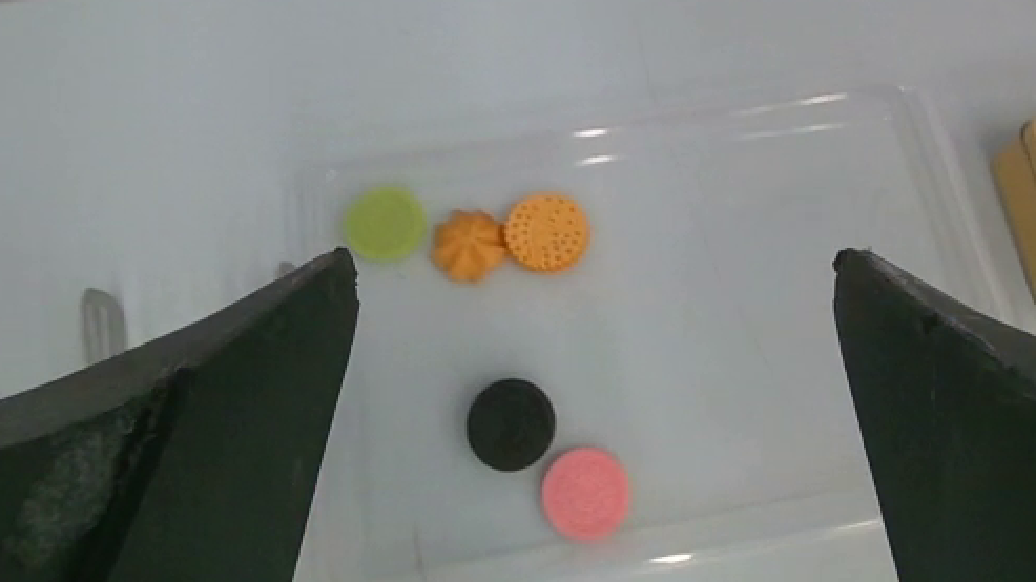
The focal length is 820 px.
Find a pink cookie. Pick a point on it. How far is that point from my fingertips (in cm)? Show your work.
Where the fingertips would meet: at (591, 274), depth ≈ 14.9 cm
Pink cookie: at (587, 494), depth ≈ 41.1 cm
Forward = object depth - fingertip depth = 41.1 - 14.9 = 26.2 cm
Right of the fingertips ≈ -0.5 cm
Down from the fingertips ≈ 14.2 cm
Straight-line distance = √(forward² + right² + down²) = √(26.2² + (-0.5)² + 14.2²) = 29.8 cm
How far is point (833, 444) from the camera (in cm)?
43.4
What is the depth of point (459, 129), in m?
0.50
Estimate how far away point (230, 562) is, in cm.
10.1
